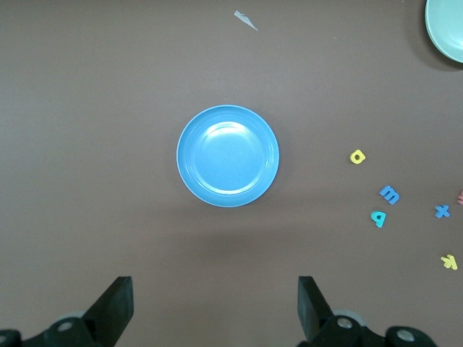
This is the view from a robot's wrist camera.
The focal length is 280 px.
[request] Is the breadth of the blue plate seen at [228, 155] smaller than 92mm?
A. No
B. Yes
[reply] A. No
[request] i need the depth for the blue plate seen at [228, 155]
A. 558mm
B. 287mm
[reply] A. 558mm
